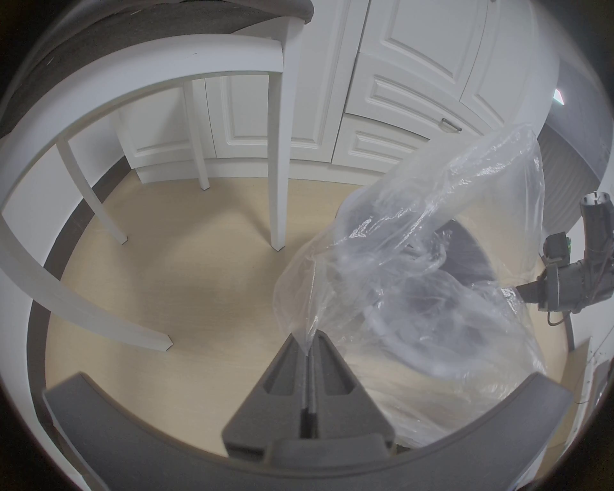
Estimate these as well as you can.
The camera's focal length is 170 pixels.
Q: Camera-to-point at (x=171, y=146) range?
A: about 41.5 centimeters
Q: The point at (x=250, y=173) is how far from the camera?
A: about 56.7 centimeters
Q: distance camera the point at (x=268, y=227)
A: about 44.6 centimeters
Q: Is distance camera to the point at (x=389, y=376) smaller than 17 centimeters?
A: no
